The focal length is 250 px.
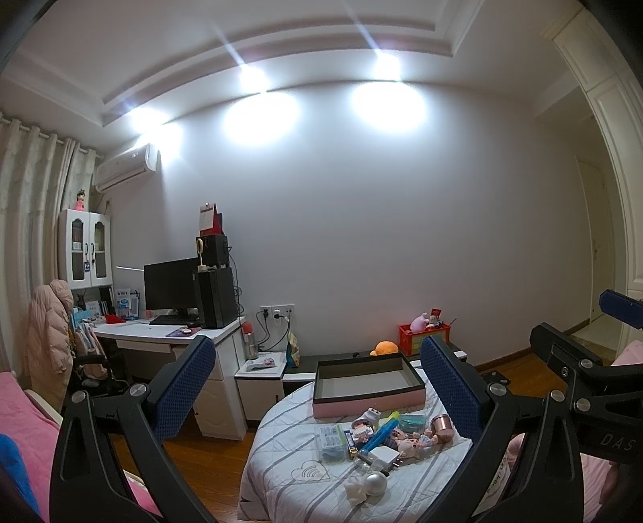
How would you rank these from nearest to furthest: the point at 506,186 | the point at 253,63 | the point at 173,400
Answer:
the point at 173,400
the point at 253,63
the point at 506,186

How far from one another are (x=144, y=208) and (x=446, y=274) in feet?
8.435

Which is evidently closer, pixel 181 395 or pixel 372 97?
pixel 181 395

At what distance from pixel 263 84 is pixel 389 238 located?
1607mm

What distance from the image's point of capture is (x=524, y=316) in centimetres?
160.3

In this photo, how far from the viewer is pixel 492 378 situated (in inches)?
56.96

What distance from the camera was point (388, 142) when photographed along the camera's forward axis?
1.663 meters

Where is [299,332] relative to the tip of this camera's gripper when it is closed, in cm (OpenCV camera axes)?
(-10.8, 44.0, 157.9)

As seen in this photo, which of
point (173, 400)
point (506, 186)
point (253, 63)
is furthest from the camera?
point (506, 186)

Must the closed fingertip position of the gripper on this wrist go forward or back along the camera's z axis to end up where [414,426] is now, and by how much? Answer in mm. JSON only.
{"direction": "forward", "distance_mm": 264}

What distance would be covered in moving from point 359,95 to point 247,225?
1.401 meters

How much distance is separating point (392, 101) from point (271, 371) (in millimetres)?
2206

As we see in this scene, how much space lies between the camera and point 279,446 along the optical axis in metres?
0.409

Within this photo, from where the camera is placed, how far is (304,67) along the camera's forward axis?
1.467 m

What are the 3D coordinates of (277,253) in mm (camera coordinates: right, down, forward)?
(-266, -81, 1712)

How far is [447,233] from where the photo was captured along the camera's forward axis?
1649mm

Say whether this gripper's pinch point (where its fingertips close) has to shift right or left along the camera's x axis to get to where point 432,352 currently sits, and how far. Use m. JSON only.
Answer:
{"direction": "right", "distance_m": 0.051}

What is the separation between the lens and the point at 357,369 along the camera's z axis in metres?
0.732

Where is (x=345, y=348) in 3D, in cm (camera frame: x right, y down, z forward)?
(21.2, 59.7, 169.3)

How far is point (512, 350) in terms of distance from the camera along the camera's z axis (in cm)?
161.0

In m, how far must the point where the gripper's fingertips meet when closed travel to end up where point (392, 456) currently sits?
0.392

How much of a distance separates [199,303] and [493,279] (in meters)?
2.172

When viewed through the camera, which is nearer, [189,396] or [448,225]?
[189,396]

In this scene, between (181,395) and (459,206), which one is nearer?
(181,395)

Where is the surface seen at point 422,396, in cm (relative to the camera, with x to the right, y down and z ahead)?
(26.1, 32.0, 50.4)

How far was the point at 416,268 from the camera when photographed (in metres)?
1.664

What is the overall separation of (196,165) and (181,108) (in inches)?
24.93
